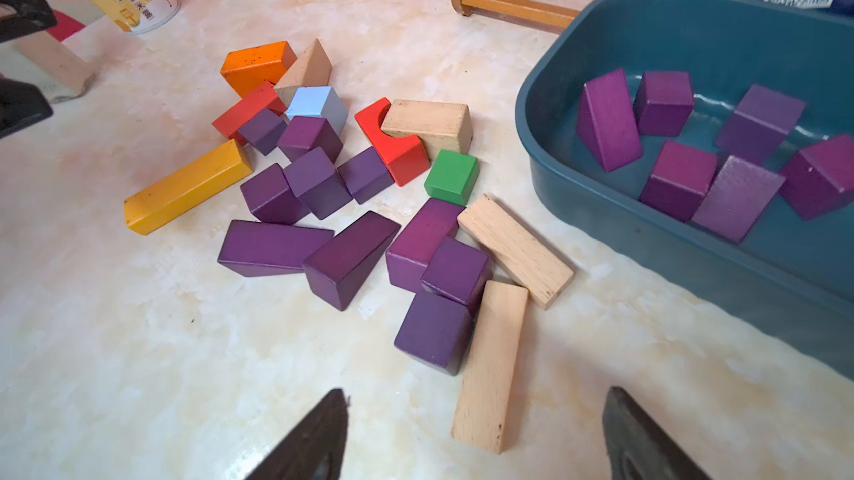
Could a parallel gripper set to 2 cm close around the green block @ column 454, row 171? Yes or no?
no
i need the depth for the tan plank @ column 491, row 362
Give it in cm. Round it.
~17 cm
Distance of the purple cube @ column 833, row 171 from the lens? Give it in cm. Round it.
~18 cm
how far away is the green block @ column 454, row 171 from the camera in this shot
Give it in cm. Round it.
~24 cm
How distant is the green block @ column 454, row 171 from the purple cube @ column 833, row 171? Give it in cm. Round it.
~21 cm
